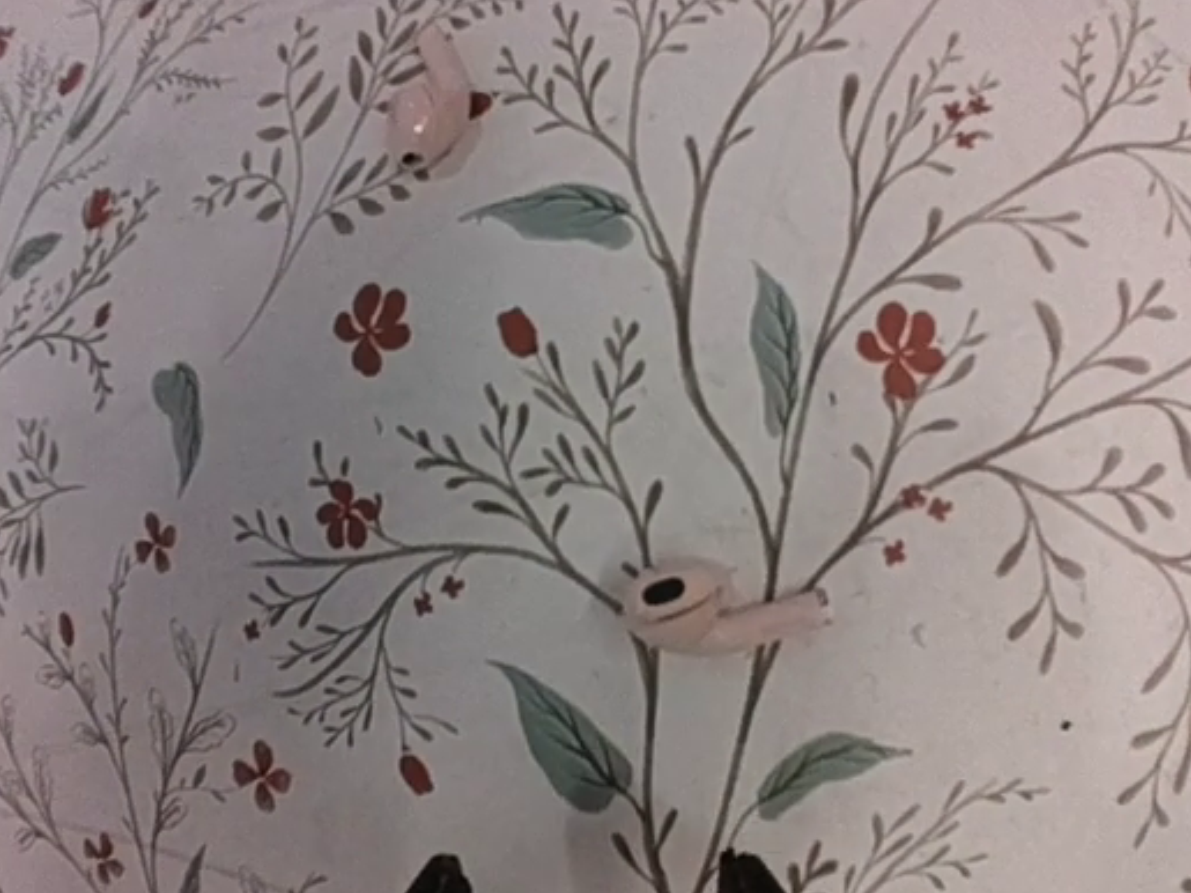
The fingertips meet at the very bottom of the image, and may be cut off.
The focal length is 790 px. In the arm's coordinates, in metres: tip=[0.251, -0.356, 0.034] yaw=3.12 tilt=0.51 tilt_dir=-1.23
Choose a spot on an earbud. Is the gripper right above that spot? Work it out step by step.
Earbud: pixel (678, 604)
Where the gripper would land: (636, 796)
Gap right in the picture ≈ 0.007 m
Gap up in the picture ≈ 0.034 m
Picture right, in the arm's axes = (cos(yaw), sin(yaw)) = (cos(3.12), sin(3.12)) = (-1.000, 0.022)
Picture up, in the arm's axes = (-sin(yaw), cos(yaw)) = (-0.022, -1.000)
Move = gap right × picture right + gap up × picture up = 0.007 × (-1.000, 0.022) + 0.034 × (-0.022, -1.000) = (-0.008, -0.034) m
Goal = tip + move = (0.251, -0.356) + (-0.008, -0.034) = (0.243, -0.390) m
Distance to move = √((-0.008)² + (-0.034)²) = 0.035 m
Lined up (within 0.02 m)? 0.035 ≥ 0.02, so no
